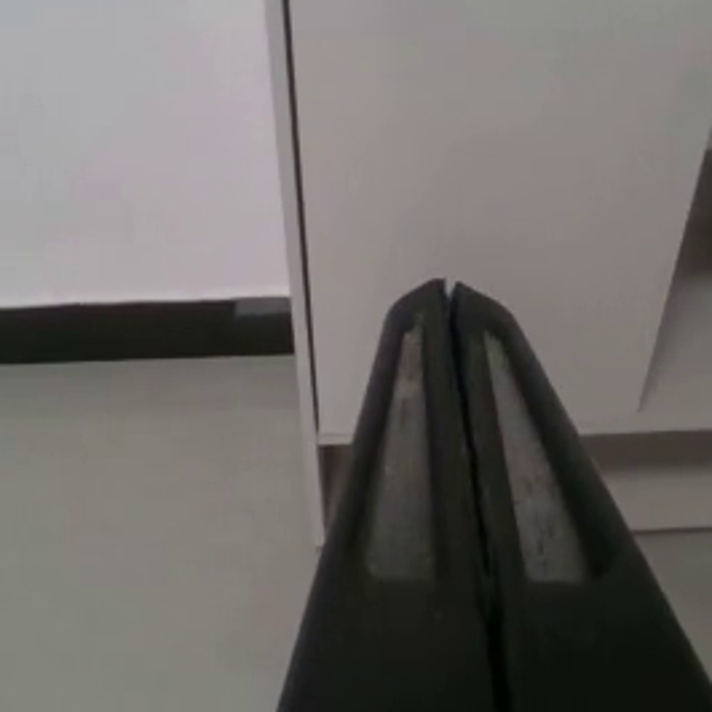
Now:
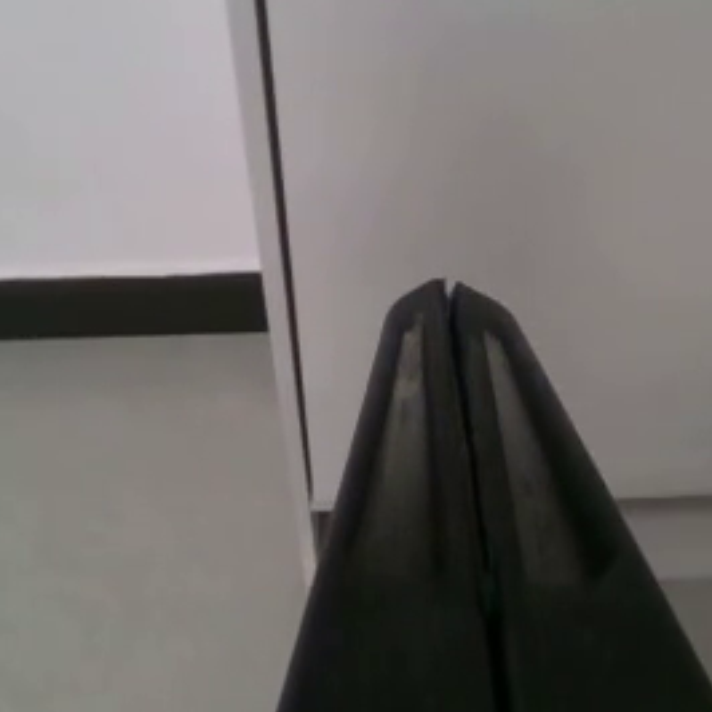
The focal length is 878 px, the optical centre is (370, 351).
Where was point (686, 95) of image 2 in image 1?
[574, 77]
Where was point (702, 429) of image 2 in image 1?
[626, 362]
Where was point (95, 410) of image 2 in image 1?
[136, 412]
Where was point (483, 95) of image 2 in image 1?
[440, 77]
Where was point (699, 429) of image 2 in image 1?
[624, 362]
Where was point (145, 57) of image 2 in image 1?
[191, 114]
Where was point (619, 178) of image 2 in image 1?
[536, 139]
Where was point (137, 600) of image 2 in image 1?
[174, 556]
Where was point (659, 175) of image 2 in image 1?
[564, 137]
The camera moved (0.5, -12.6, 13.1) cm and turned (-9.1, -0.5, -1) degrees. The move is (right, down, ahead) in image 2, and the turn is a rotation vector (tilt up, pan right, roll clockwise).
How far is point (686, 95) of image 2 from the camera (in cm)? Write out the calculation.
In image 1: (574, 77)
Lens distortion: small
Without the rotation = (574, 77) rotated by (9.1, 0.5, 1) degrees = (602, -82)
Parallax in y = -82 - 95 = -177 px
Pixels from centre = -82 - 351 = -433 px
Depth = (focal length * move down - pixels from centre * move ahead) / parallax = (878 * (-12.6) - (-433) * 13.1) / (-177) = (-11062.8 - (-5672.3)) / (-177) = -5390.5 / (-177) = 30.5 cm
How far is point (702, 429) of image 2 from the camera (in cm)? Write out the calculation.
In image 1: (626, 362)
Lens distortion: small
Without the rotation = (626, 362) rotated by (9.1, 0.5, 1) degrees = (638, 226)
Parallax in y = 226 - 429 = -203 px
Pixels from centre = 226 - 351 = -125 px
Depth = (focal length * move down - pixels from centre * move ahead) / parallax = (878 * (-12.6) - (-125) * 13.1) / (-203) = (-11062.8 - (-1637.5)) / (-203) = -9425.3 / (-203) = 46.4 cm
